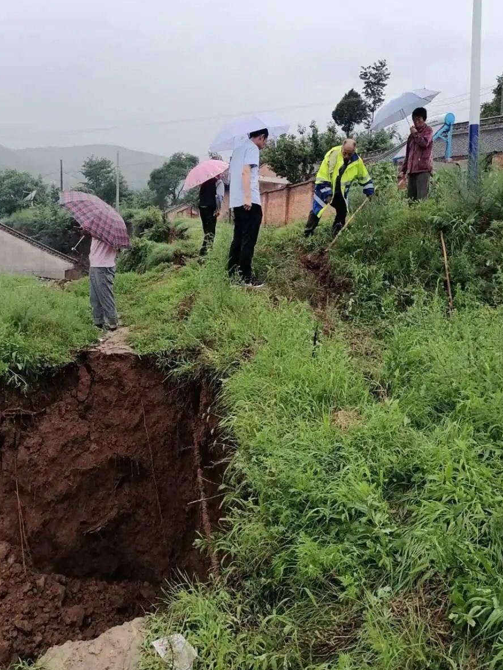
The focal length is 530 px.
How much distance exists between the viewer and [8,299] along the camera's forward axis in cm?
550

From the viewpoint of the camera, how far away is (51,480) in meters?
4.55

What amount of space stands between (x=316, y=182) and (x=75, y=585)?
16.1ft

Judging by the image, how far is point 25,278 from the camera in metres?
8.44

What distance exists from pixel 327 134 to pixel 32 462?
20.2 meters

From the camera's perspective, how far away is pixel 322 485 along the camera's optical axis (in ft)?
8.97

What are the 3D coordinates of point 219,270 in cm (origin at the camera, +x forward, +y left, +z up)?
(600, 37, 74)

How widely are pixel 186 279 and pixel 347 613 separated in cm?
493

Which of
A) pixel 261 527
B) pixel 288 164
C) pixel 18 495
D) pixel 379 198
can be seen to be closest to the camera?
pixel 261 527

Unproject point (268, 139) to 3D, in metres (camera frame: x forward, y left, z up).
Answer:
(5.52, -0.18, 2.08)

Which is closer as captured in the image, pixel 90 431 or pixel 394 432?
pixel 394 432

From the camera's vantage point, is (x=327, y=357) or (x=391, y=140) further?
(x=391, y=140)

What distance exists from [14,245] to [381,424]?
1171 inches

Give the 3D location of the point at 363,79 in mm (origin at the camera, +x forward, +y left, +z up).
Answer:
(33465, -7238, 16497)

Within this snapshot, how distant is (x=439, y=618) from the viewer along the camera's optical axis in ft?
6.94

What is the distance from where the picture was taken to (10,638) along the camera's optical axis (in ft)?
12.1

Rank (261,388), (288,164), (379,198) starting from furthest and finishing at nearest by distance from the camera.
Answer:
1. (288,164)
2. (379,198)
3. (261,388)

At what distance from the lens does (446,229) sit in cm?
582

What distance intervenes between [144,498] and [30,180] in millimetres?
47102

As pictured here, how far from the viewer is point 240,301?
5006 millimetres

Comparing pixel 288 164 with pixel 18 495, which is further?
pixel 288 164

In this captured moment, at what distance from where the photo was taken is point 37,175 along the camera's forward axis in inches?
2021

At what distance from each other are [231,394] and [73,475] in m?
1.77
